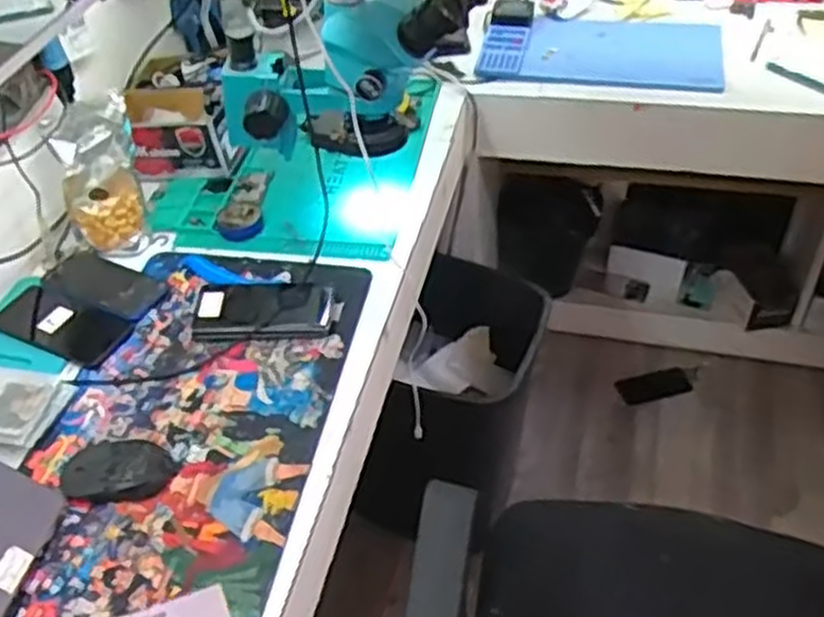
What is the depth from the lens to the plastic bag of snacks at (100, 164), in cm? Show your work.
Opposite edges: (84, 101), (113, 253)
Real size parallel to the image plane ≈ 20.2 cm
Apparent size = √((113 − 84)² + (253 − 101)²) = 155 px
Focal length ≈ 840 px
Distance from the camera = focal length × real size ÷ apparent size = 840 × 20.2 ÷ 155 = 109.5 cm
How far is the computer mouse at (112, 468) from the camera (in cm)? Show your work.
Opposite edges: (59, 477), (179, 466)
Real size parallel to the image plane ≈ 12.0 cm
Apparent size = √((179 − 59)² + (477 − 466)²) = 121 px
Distance from the camera = focal length × real size ÷ apparent size = 840 × 12.0 ÷ 121 = 83.3 cm
